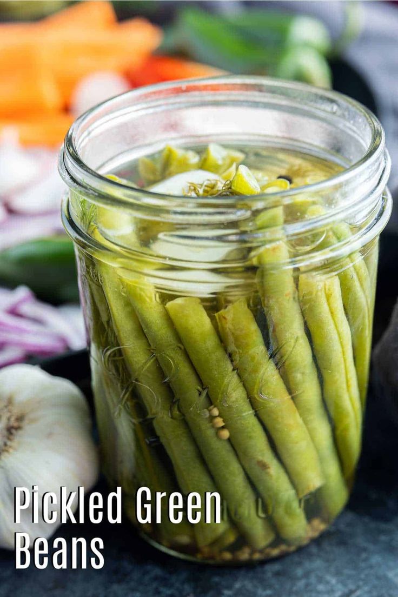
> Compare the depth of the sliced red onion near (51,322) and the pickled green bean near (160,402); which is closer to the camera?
The pickled green bean.
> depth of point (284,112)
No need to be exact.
Approximately 34 centimeters.
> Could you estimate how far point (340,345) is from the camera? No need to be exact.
Approximately 31 centimeters.
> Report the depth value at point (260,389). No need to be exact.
Approximately 30 centimeters.
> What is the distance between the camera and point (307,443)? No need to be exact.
Approximately 31 centimeters.
